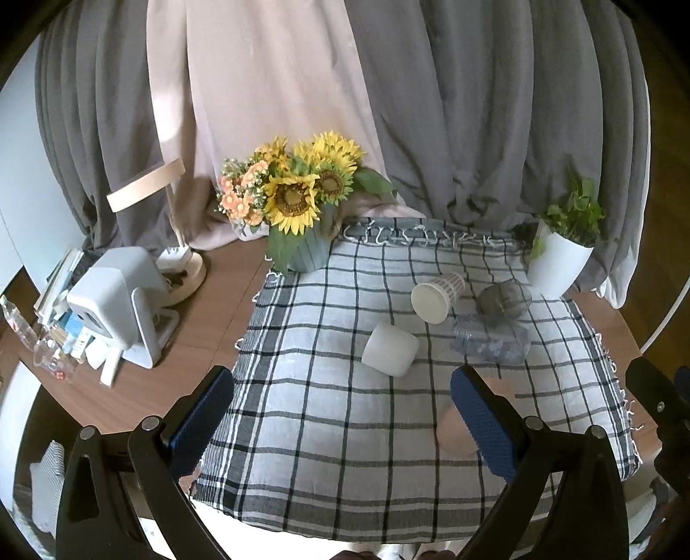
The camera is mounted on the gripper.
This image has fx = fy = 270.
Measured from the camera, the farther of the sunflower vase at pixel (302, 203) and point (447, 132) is point (447, 132).
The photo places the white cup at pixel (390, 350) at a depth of thirty-four centimetres.
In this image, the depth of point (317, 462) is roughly twenty-eight centimetres.
